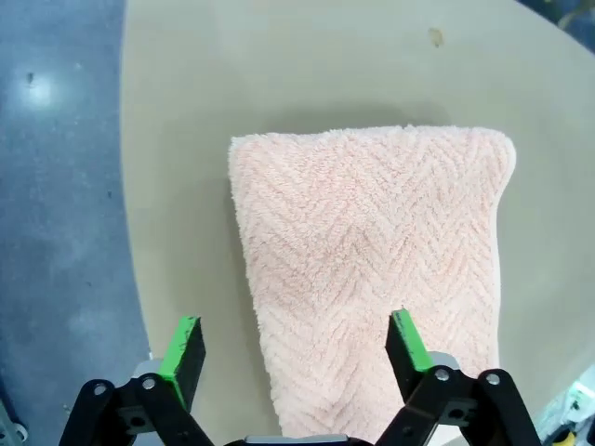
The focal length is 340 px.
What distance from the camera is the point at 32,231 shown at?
2.718ft

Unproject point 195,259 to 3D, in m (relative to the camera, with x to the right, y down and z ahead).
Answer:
(-0.067, 0.021, 0.218)

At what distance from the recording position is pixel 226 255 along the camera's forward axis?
22.3cm

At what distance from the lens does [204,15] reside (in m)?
0.199

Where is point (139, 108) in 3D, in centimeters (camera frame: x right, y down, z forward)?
(-10.3, -7.9, 19.5)

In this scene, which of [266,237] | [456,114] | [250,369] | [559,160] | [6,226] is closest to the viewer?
[266,237]

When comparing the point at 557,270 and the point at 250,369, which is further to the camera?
the point at 557,270

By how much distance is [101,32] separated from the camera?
2.725 feet

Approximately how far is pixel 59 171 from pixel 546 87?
45.80 inches

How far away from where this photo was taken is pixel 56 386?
0.879m

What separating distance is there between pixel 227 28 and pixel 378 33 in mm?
122

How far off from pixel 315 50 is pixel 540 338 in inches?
17.22

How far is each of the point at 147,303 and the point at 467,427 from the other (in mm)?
200

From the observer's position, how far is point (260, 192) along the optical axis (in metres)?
0.177

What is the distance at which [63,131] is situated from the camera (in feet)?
2.706

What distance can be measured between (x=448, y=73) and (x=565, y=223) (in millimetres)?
267

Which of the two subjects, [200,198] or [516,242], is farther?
[516,242]

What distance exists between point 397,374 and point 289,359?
0.082 metres

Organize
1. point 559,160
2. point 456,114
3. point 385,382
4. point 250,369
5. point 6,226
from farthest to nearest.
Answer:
point 6,226, point 559,160, point 456,114, point 250,369, point 385,382

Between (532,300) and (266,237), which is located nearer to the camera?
(266,237)

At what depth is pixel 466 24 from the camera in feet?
0.875

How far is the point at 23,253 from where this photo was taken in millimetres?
822

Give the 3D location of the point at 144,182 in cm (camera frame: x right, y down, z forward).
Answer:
(-9.8, -3.0, 20.2)
